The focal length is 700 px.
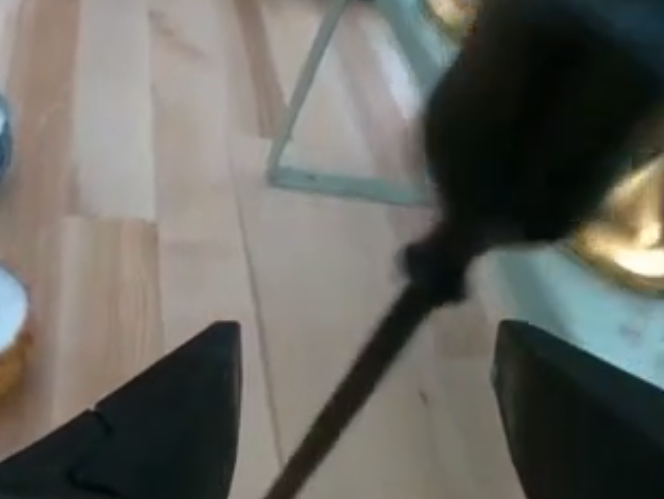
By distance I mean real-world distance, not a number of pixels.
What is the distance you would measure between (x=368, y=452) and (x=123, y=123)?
0.771 ft

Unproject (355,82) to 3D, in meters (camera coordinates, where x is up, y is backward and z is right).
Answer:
(0.129, -0.536, 0.018)

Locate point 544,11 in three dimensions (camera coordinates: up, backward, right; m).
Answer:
(0.027, -0.079, 0.024)

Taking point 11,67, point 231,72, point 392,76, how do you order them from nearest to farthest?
point 11,67, point 231,72, point 392,76

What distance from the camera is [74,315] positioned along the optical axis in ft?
1.019

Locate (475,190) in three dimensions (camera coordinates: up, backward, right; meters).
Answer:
(0.008, -0.090, 0.018)

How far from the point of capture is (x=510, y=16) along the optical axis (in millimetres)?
82

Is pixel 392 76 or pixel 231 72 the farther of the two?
pixel 392 76

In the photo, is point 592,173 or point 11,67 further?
point 11,67

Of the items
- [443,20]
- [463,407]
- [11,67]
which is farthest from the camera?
[11,67]

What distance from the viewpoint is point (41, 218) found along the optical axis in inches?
13.36

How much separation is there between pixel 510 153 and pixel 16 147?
0.338 meters

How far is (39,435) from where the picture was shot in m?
0.269

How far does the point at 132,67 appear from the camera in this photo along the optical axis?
0.444 m

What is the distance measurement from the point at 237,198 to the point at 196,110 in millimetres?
78

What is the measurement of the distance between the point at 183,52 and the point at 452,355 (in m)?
0.274

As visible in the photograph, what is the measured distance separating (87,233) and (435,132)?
11.28 inches

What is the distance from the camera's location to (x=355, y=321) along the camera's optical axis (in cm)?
37.4

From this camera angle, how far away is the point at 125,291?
33.1 cm

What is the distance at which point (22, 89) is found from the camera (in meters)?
0.395

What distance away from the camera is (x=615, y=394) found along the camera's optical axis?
0.079 meters

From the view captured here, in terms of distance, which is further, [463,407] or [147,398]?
[463,407]

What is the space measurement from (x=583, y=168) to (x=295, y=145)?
1.251 ft
